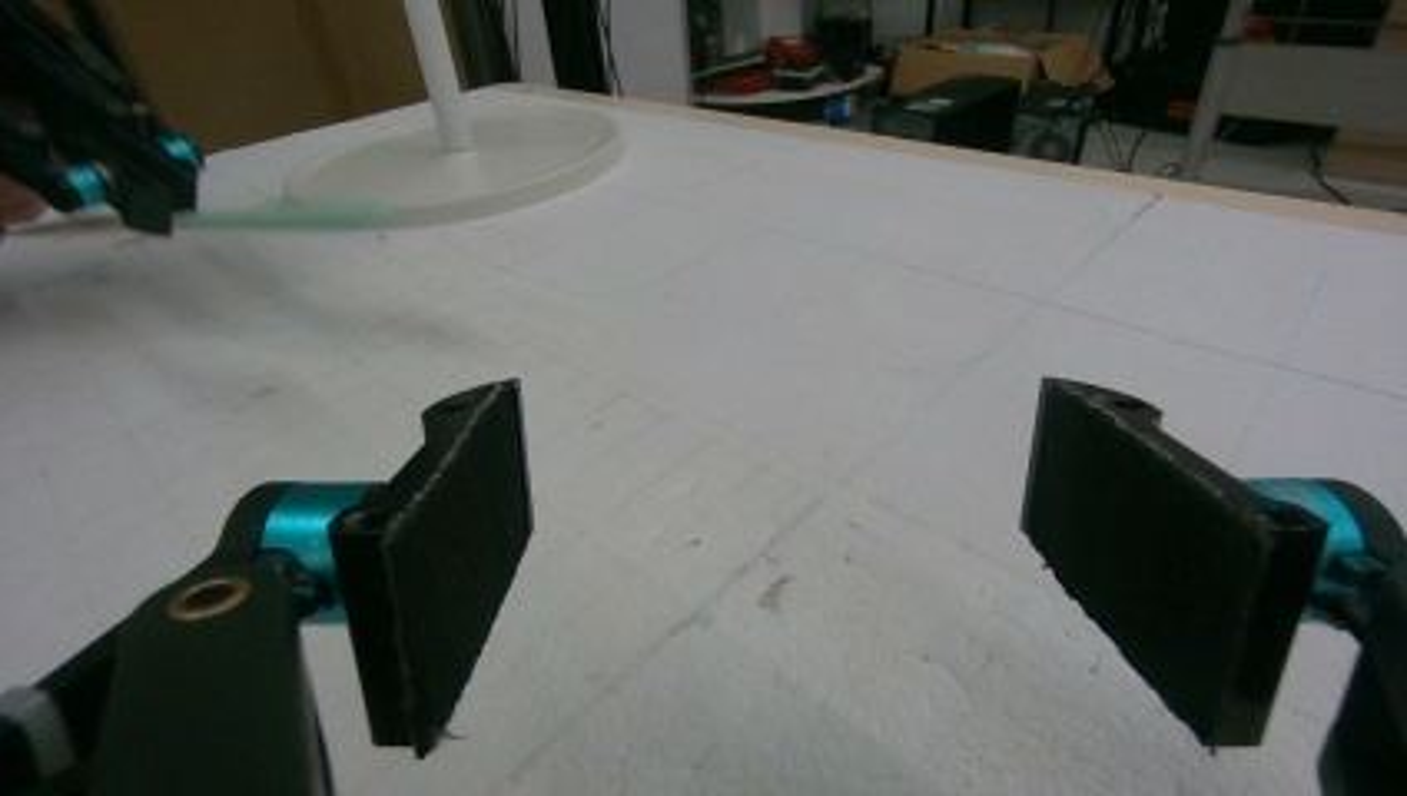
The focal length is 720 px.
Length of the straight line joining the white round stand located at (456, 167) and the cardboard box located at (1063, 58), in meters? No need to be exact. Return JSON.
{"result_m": 2.28}

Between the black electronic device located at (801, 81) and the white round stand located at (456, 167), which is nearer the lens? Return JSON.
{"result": "white round stand"}

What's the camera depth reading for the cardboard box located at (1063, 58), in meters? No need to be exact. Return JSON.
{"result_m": 2.14}

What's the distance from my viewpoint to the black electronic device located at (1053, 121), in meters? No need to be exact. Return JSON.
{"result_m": 1.52}

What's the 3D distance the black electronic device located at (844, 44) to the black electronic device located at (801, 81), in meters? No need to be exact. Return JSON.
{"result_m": 0.35}

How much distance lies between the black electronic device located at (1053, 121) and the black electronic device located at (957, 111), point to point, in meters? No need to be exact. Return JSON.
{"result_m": 0.20}

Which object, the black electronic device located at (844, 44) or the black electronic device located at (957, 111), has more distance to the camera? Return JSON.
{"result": "black electronic device located at (844, 44)"}

